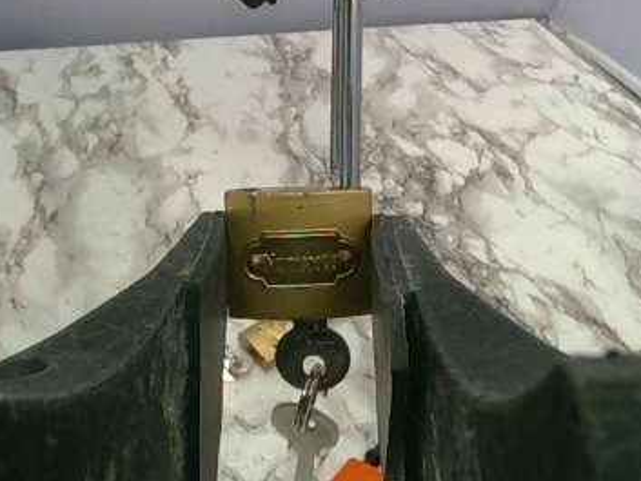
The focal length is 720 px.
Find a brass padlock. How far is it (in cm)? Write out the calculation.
Pixel: (300, 242)
Edges: (298, 189), (298, 318)
Size in pixels = 318 − 189 = 129 px
Physical size ≈ 2.5 cm
Depth = focal length × physical size ÷ size in pixels = 720 × 2.5 ÷ 129 = 14.0 cm
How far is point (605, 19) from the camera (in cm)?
88.5
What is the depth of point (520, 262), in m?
0.555
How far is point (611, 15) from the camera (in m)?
0.877
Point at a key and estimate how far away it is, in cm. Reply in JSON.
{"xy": [304, 474], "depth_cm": 38.7}
